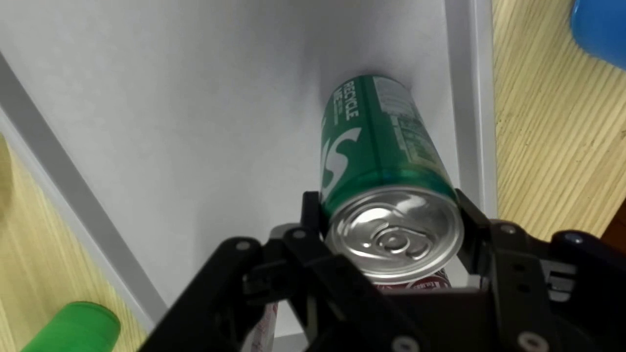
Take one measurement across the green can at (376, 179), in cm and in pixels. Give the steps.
Real size ≈ 5.1 cm
Endpoints: (321, 187), (445, 171)
Size in pixels = sqrt((445 - 321)^2 + (187 - 171)^2) = 125 px
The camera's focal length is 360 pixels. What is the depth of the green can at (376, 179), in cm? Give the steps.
Distance from the camera = focal length * real size / size in pixels = 360 * 5.1 / 125 = 14.7 cm
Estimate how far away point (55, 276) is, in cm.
31.3
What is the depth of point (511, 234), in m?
0.12
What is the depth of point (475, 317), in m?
0.09
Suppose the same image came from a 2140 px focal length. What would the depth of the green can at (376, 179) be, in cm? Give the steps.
Distance from the camera = focal length * real size / size in pixels = 2140 * 5.1 / 125 = 87.3 cm
